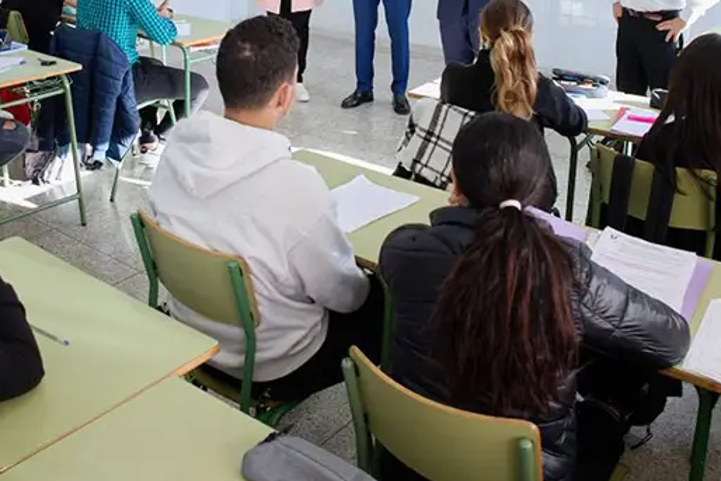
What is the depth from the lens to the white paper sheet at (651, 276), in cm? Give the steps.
Edge pixels: (590, 246), (693, 278)
Physical size across the view ≈ 26.0 cm
Size in the image = sqrt((693 - 590)^2 + (278 - 246)^2) = 108 px
Focal length ≈ 990 px
Depth = focal length * physical size / size in the image = 990 * 26.0 / 108 = 238.3 cm
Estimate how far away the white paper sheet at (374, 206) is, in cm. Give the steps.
Edge pixels: (341, 231), (417, 196)
Physical size across the view ≈ 24.3 cm
Size in the image = sqrt((417 - 341)^2 + (231 - 196)^2) = 84 px
Depth = focal length * physical size / size in the image = 990 * 24.3 / 84 = 286.4 cm
